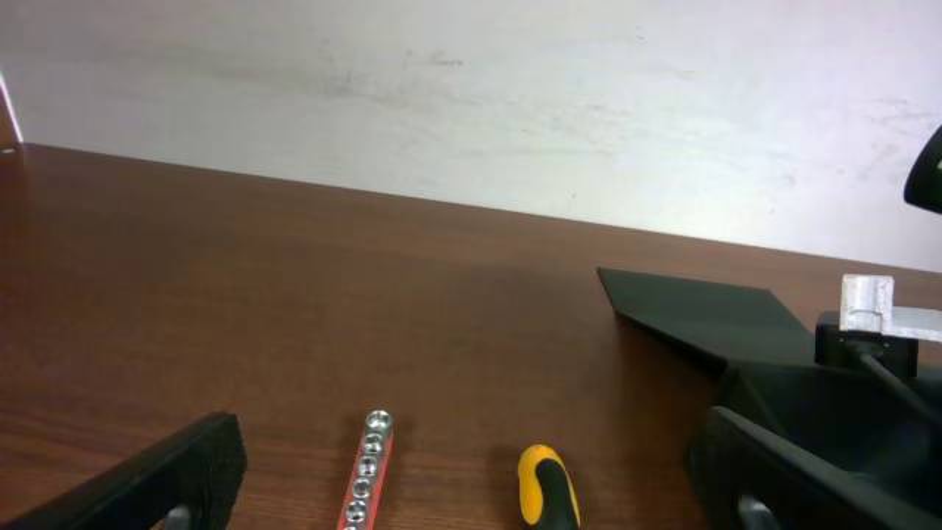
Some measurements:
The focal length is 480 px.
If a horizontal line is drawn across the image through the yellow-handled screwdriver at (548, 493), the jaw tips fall above it.
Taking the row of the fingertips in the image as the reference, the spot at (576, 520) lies below it.
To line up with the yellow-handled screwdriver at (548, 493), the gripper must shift right.
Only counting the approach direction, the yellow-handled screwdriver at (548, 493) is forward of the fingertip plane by 3.8 inches.
